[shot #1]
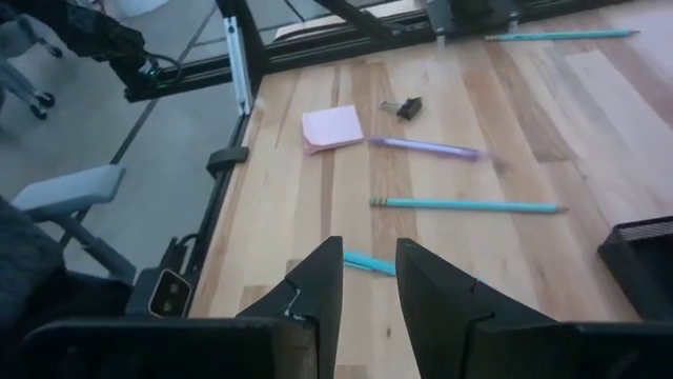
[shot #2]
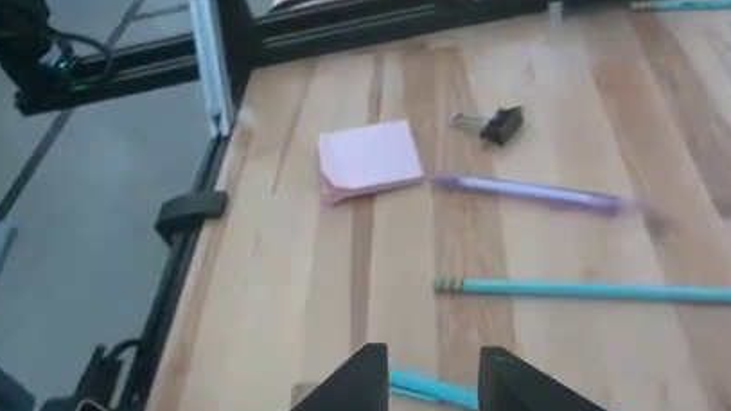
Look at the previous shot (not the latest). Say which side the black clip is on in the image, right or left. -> left
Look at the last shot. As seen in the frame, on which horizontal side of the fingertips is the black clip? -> left
